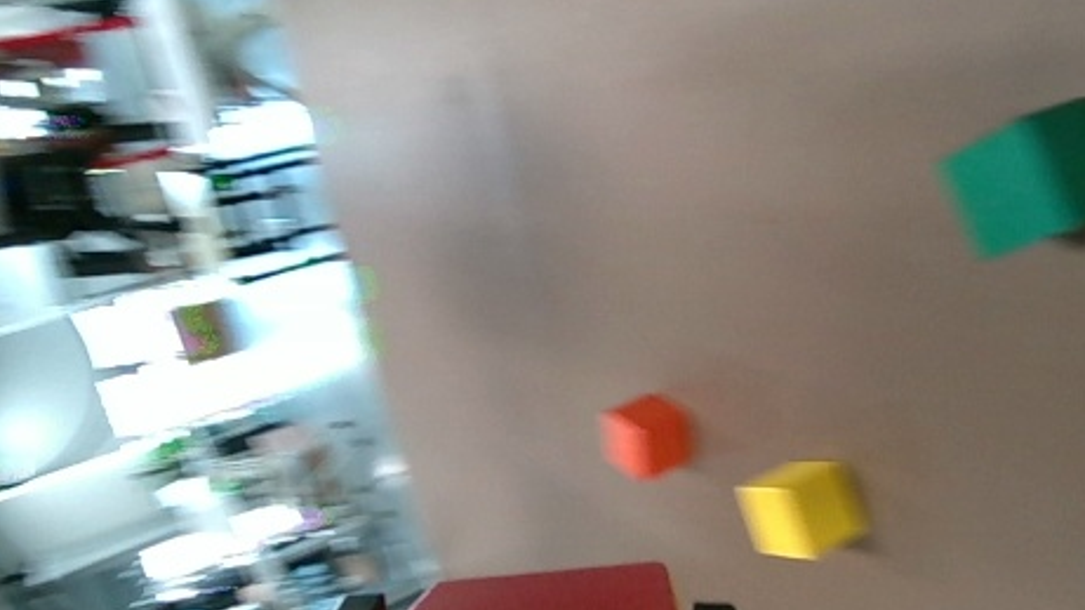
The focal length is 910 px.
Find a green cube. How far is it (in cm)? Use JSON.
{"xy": [1053, 173], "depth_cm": 36.3}
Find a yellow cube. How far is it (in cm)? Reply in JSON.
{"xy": [801, 512], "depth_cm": 59.5}
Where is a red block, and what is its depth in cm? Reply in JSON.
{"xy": [650, 436], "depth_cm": 75.2}
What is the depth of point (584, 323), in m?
0.87
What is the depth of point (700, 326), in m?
0.70
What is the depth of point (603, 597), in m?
0.16
